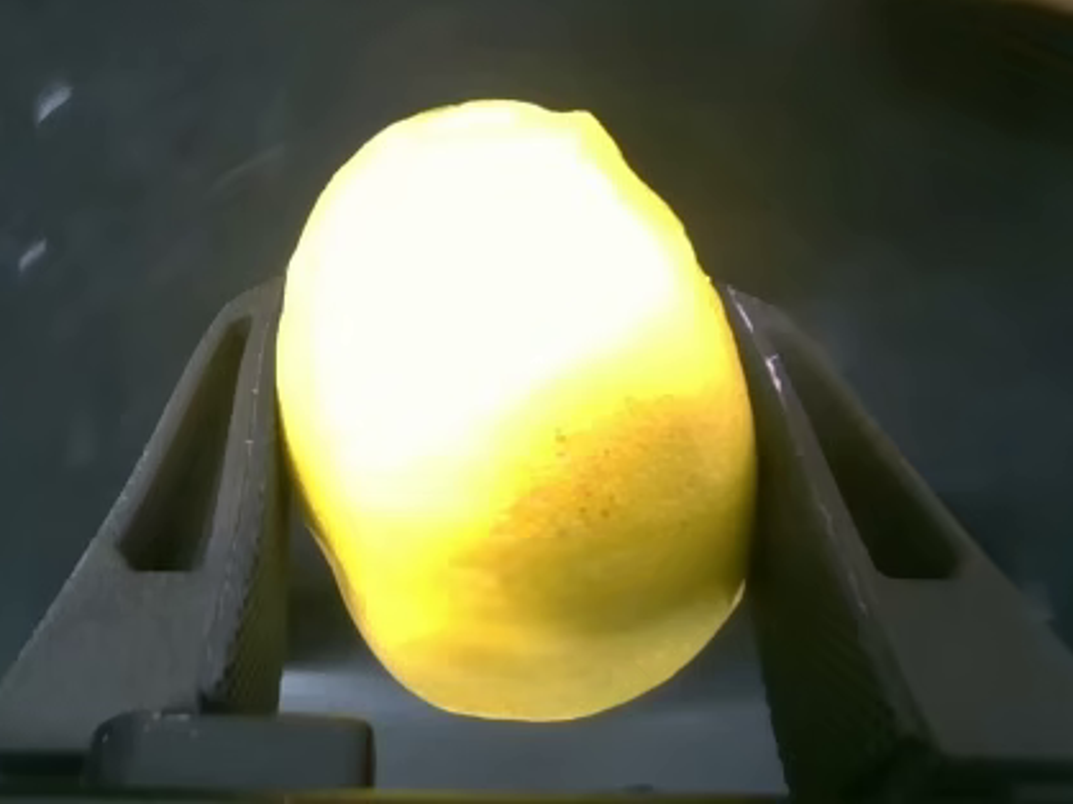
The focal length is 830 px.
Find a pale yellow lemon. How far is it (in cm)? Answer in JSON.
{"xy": [513, 398], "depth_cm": 9.5}
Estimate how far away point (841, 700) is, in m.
0.088
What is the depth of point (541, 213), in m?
0.104
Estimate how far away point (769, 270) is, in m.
0.196
